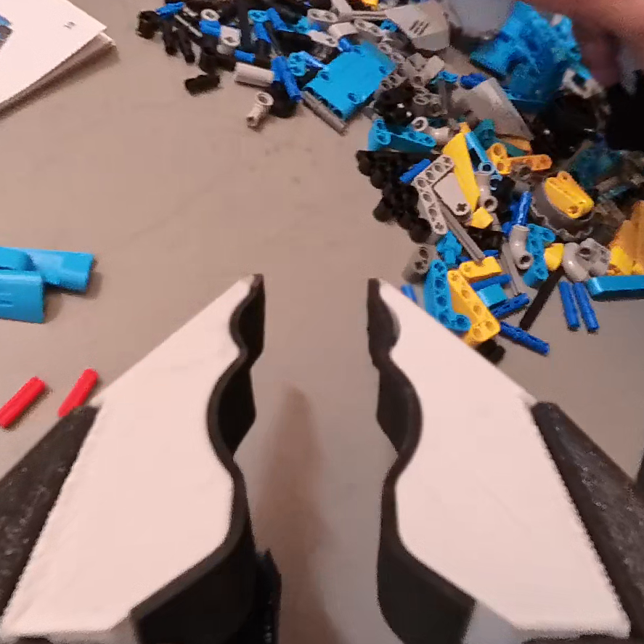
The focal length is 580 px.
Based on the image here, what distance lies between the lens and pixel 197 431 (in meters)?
0.088

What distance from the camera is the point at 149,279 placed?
0.198 meters

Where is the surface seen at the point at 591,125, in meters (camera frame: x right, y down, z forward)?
(0.145, -0.105, 0.317)

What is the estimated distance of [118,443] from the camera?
0.086 meters

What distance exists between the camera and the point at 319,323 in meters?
0.215

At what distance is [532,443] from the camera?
86 millimetres

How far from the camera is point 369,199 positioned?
0.838 ft

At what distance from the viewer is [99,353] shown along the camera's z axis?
180 millimetres

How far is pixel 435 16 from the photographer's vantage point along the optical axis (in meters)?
0.315

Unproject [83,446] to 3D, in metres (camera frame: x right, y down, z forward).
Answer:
(-0.035, 0.018, 0.085)

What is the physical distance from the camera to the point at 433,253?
253 millimetres
